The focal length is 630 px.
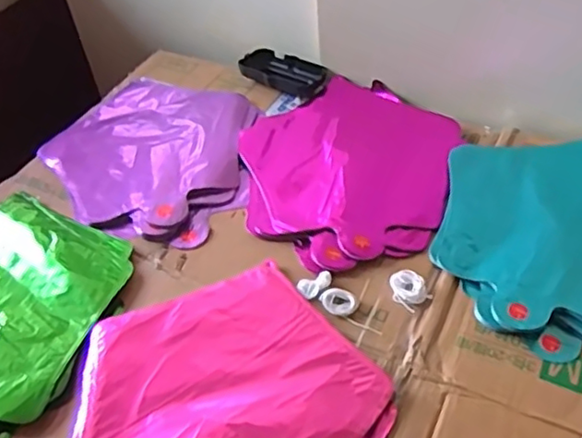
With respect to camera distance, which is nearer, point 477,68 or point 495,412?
point 495,412

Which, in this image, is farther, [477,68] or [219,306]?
[477,68]

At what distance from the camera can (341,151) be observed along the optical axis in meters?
0.68

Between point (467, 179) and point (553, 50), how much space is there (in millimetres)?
187

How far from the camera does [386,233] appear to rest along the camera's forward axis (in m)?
0.60

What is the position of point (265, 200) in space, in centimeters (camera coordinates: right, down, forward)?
(-2.7, -1.9, 64.0)

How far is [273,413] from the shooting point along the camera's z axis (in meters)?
0.48

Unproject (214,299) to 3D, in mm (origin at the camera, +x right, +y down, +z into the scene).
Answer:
(-68, 71, 557)

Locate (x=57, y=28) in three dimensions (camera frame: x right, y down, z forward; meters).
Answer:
(-0.412, -0.337, 1.090)

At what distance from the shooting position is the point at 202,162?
0.68 metres

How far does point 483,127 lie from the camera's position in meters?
0.72

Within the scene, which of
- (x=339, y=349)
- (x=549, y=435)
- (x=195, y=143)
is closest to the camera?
(x=549, y=435)

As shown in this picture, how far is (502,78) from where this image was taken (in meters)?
0.71

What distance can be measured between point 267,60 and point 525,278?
1.461 ft

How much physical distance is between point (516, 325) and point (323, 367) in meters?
0.16

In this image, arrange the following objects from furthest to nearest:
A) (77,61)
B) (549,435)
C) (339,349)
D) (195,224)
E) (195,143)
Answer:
(77,61)
(195,143)
(195,224)
(339,349)
(549,435)

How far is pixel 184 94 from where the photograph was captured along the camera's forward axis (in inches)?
31.15

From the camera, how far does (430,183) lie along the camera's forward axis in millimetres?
646

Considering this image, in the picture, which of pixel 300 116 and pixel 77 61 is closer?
pixel 300 116

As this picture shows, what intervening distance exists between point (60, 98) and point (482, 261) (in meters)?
0.89

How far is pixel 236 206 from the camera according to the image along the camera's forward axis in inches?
25.36

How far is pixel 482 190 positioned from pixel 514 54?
0.18 meters

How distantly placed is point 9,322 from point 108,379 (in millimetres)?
118
